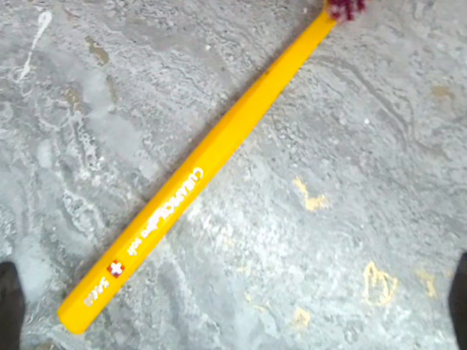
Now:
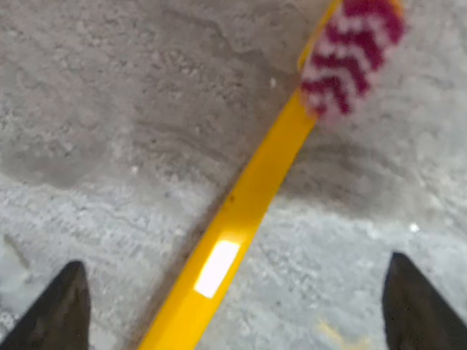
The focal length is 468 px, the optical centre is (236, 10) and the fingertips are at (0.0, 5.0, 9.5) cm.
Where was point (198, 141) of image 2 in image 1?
[252, 37]
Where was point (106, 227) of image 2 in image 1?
[177, 83]
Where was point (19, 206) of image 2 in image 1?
[124, 57]
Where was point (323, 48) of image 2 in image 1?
out of view
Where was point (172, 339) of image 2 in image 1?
[199, 171]
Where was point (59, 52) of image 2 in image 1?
out of view
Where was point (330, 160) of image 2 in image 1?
[327, 66]
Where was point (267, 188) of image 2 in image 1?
[287, 74]
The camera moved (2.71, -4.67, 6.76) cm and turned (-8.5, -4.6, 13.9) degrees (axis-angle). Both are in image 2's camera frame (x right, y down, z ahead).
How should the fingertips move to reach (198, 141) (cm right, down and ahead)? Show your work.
In image 1: (252, 37)
Lens distortion: small
Corrected for the turn = (252, 37) rotated by (8.5, 4.6, -13.9) degrees = (287, -41)
Shift in y = -41 - 141 = -182 px
Pixels from centre = -41 - 10 = -51 px
Depth = (focal length · move down - pixels from centre · move ahead) / shift = (468 · (-4.67) - (-51) · 6.76) / (-182) = (-2185.56 - (-344.76)) / (-182) = -1840.8 / (-182) = 10.1 cm
Right of the camera ≈ -0.8 cm
Down from the camera ≈ 2.6 cm
Offset = (right, down, depth) - fingertips = (-0.8, 2.6, 10.1) - (0.0, 5.0, 9.5) = (-0.8, -2.4, 0.6) cm
Between the fingers? no
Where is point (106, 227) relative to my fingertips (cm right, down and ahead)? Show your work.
In image 1: (177, 83)
Lens distortion: small
Corrected for the turn = (177, 83) rotated by (8.5, 4.6, -13.9) degrees = (226, 21)
Shift in y = 21 - 227 = -206 px
Pixels from centre = 21 - 10 = 11 px
Depth = (focal length · move down - pixels from centre · move ahead) / shift = (468 · (-4.67) - 11 · 6.76) / (-206) = (-2185.56 - 74.36) / (-206) = -2259.92 / (-206) = 11.0 cm
Right of the camera ≈ -3.0 cm
Down from the camera ≈ 4.8 cm
Offset = (right, down, depth) - fingertips = (-3.0, 4.8, 11.0) - (0.0, 5.0, 9.5) = (-3.0, -0.2, 1.5) cm
Between the fingers? maybe
